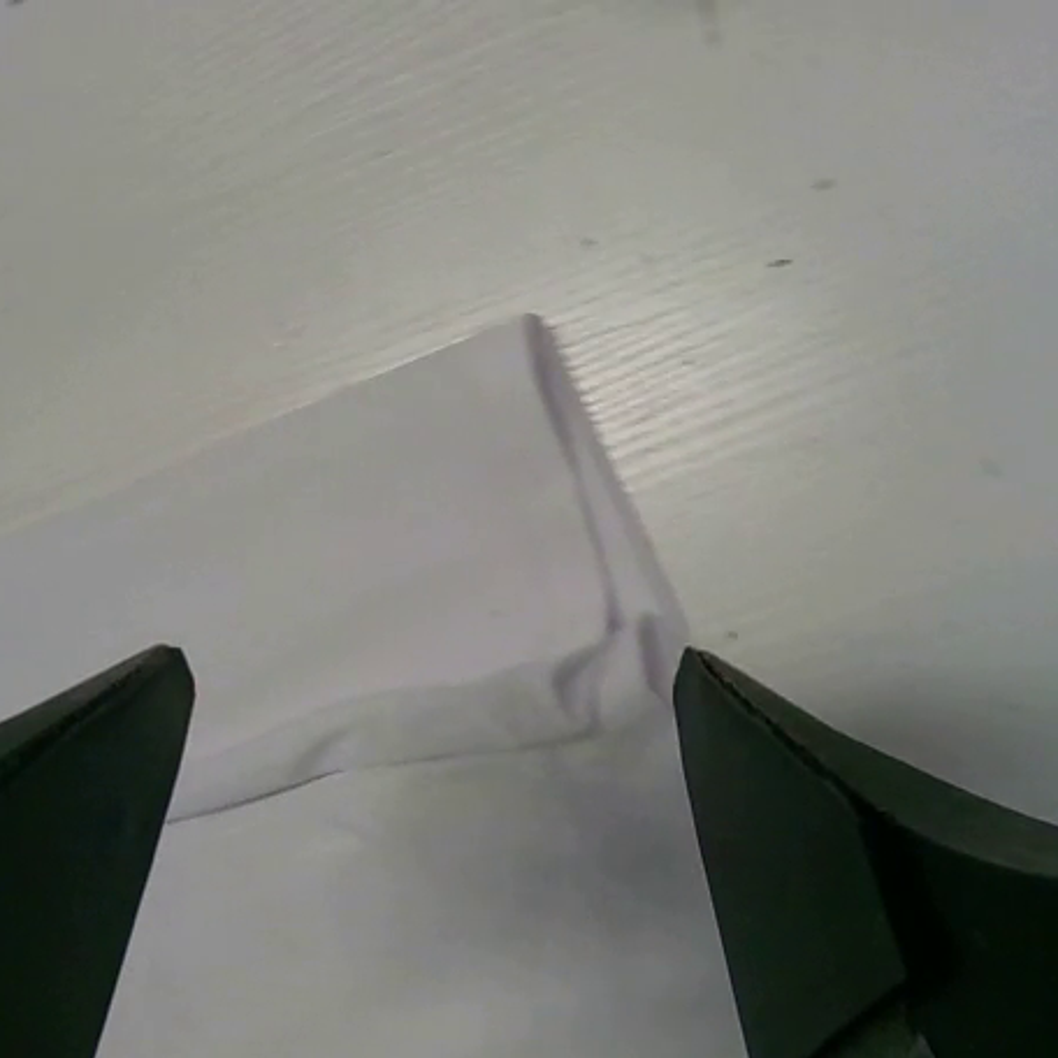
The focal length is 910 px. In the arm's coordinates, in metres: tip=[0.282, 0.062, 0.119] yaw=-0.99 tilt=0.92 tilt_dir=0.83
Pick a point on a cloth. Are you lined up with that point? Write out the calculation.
Cloth: pixel (425, 899)
Where the gripper would land, going straight down: (566, 629)
Error right in the image ≈ -0.042 m
Error up in the image ≈ -0.080 m
Image right, in the arm's axes = (cos(yaw), sin(yaw)) = (cos(-0.99), sin(-0.99)) = (0.549, -0.836)
Image up, in the arm's axes = (-sin(yaw), cos(yaw)) = (0.836, 0.549)
Move = error right × image right + error up × image up = -0.042 × (0.549, -0.836) + (-0.080) × (0.836, 0.549) = (-0.090, -0.009) m
New position = tip + move = (0.282, 0.062) + (-0.090, -0.009) = (0.192, 0.053) m
Length of the move = √((-0.090)² + (-0.009)²) = 0.090 m
Lined up (within 0.02 m)? 0.090 ≥ 0.02, so no
